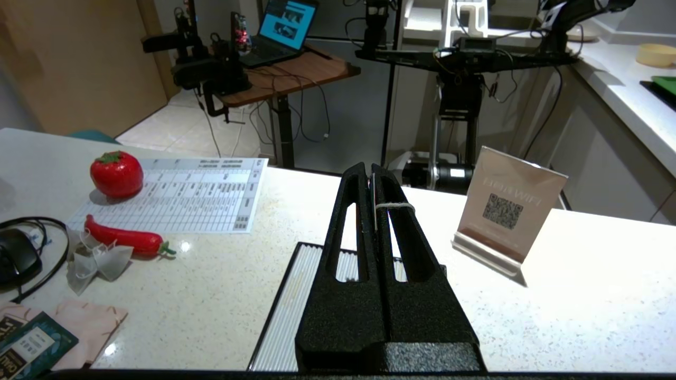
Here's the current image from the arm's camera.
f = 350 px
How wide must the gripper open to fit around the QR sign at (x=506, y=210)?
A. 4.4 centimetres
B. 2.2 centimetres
A
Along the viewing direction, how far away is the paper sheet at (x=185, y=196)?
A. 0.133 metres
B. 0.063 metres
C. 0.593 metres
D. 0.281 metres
C
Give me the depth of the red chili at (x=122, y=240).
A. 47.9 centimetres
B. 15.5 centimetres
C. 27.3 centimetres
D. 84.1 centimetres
A
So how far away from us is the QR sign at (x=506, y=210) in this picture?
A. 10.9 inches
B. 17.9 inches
B
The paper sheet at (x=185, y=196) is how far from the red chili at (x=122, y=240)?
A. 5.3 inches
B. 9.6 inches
A
